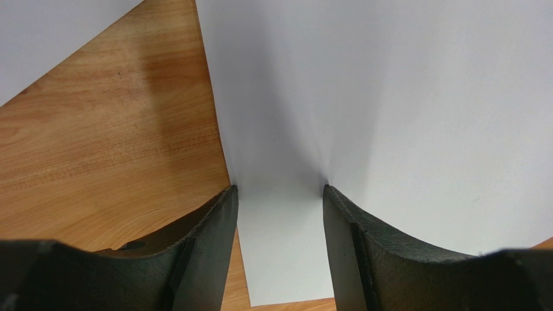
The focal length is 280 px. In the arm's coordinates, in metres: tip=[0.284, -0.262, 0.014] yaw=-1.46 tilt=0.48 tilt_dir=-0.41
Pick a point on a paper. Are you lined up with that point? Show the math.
Paper: at (382, 95)
Going straight down, the gripper lands at: (275, 186)
Offset right in the image ≈ 0.056 m
Offset up in the image ≈ 0.049 m
Image right, in the arm's axes = (cos(yaw), sin(yaw)) = (cos(-1.46), sin(-1.46)) = (0.111, -0.994)
Image up, in the arm's axes = (-sin(yaw), cos(yaw)) = (0.994, 0.111)
Move = offset right * image right + offset up * image up = 0.056 * (0.111, -0.994) + 0.049 * (0.994, 0.111) = (0.055, -0.050) m
Target = tip + move = (0.284, -0.262) + (0.055, -0.050) = (0.339, -0.312) m
Length of the move = sqrt(0.055^2 + (-0.050)^2) = 0.074 m
Lined up (within 0.02 m)? 0.074 >= 0.02, so no
